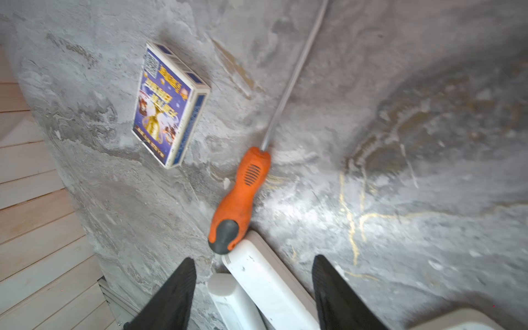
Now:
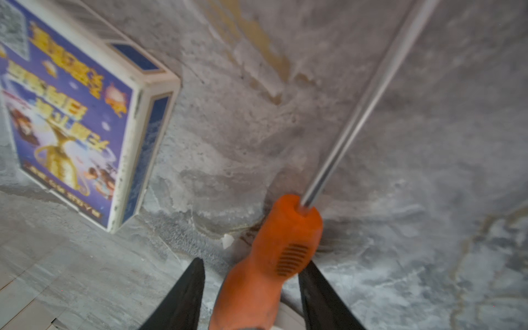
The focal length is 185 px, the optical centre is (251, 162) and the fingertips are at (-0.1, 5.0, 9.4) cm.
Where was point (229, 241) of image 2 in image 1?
[227, 183]
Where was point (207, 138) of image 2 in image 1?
[220, 117]
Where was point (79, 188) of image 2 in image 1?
[158, 139]
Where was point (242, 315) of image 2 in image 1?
[227, 210]
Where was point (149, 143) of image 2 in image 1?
[193, 117]
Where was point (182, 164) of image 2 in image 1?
[207, 132]
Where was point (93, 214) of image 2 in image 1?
[160, 156]
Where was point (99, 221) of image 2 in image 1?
[162, 160]
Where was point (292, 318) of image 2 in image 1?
[259, 239]
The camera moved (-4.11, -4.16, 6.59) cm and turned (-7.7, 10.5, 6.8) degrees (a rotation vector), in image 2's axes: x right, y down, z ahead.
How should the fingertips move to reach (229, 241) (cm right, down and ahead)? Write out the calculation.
Match in image 1: (227, 183)
Lens distortion: small
Corrected for the turn = (227, 183) rotated by (7.7, -10.5, -6.8) degrees = (193, 163)
Disparity in y = 163 - 241 = -78 px
Pixels from centre = 163 - 162 = 1 px
Depth = (focal length × move down - pixels from centre × move ahead) / disparity = (185 × (-4.16) - 1 × 6.59) / (-78) = (-769.6 - 6.59) / (-78) = -776.19 / (-78) = 10.0 cm
Right of the camera ≈ -1.2 cm
Down from the camera ≈ 4.0 cm
Offset = (right, down, depth) - fingertips = (-1.2, 4.0, 10.0) - (-0.1, 5.0, 9.4) = (-1.1, -1.0, 0.6) cm
If I closed now, would that point be between the fingertips? maybe
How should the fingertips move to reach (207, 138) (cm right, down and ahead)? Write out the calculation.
Match in image 1: (220, 117)
Lens distortion: small, but non-square pixels can throw off triangulation
Depth by eye ≈ 7.6 cm
Right of the camera = (x - centre x) × depth / focal length = (207 - 251) × 7.6 / 185 = -1.8 cm
Down from the camera = (y - centre y) × depth / focal length = (138 - 162) × 7.6 / 185 = -1.0 cm
Offset = (right, down, depth) - fingertips = (-1.8, -1.0, 7.6) - (-0.1, 5.0, 9.4) = (-1.7, -6.0, -1.8) cm
If I closed now, would that point be between the fingertips? no
